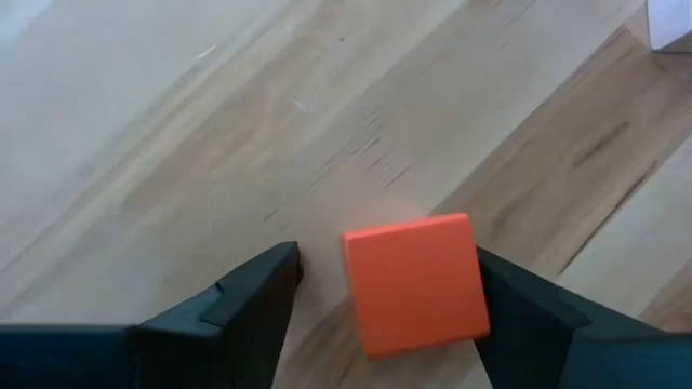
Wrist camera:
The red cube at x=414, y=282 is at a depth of 8.0 centimeters.
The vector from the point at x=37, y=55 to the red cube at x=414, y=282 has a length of 13.4 centimeters.
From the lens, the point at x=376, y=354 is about 7.8 centimeters away.
